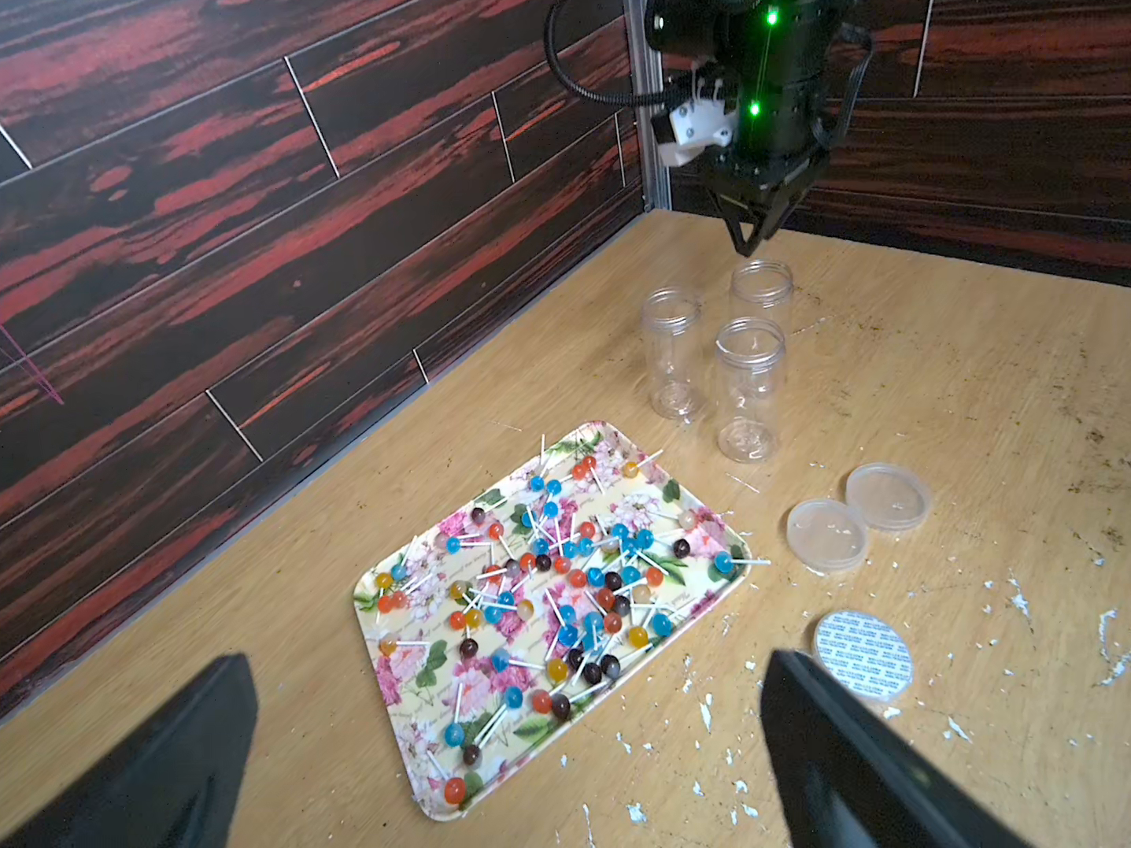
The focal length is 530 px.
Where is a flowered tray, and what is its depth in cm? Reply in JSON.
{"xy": [419, 787], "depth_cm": 36.6}
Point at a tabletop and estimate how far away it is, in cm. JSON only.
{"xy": [1031, 409], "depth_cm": 44.2}
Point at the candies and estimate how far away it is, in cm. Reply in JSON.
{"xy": [570, 636], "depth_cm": 41.0}
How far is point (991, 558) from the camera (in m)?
0.37
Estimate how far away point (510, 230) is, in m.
0.74
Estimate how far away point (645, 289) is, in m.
0.72
